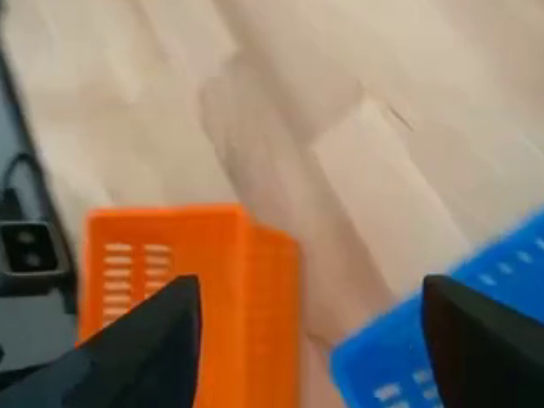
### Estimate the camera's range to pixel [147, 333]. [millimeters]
79 millimeters

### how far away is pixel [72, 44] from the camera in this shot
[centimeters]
43 centimeters

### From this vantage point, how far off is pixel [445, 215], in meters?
0.24 meters

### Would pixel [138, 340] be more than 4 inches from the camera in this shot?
no

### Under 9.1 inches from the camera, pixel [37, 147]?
no

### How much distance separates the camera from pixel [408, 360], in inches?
9 inches

